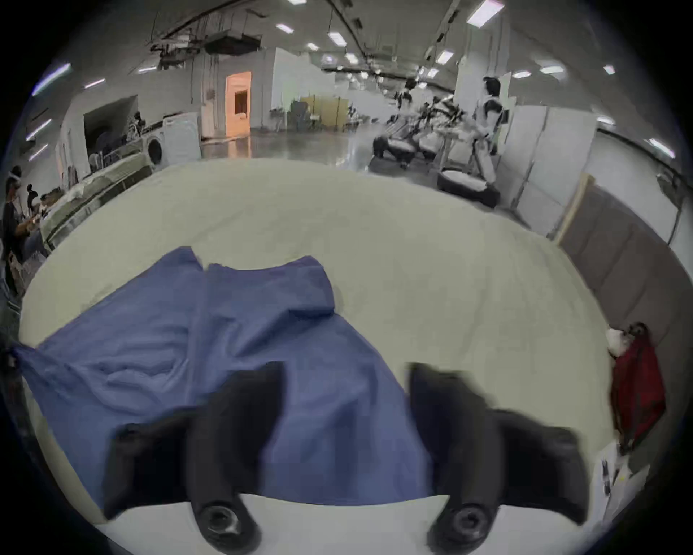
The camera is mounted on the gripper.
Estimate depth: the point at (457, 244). about 15.0 in
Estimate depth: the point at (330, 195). about 18.4 in
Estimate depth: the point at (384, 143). about 109.7 in
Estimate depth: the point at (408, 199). about 20.6 in
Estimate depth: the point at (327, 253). about 11.8 in
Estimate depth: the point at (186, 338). about 6.3 in
